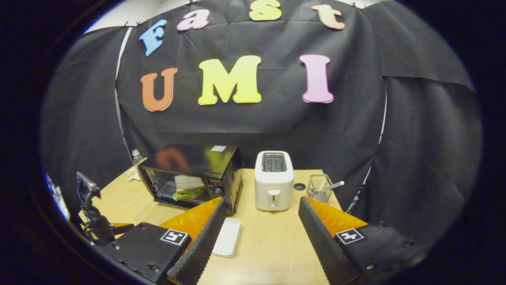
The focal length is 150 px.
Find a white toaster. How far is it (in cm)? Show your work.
Location: (274, 170)
Edges: (255, 180), (293, 180)
Size in the image = 293 − 255 = 38 px
Physical size ≈ 10.6 cm
Depth = focal length × physical size / size in the image = 150 × 10.6 / 38 = 41.8 cm
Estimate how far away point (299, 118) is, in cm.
70.7
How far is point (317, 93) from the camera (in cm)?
64.7
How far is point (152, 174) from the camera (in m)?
0.419
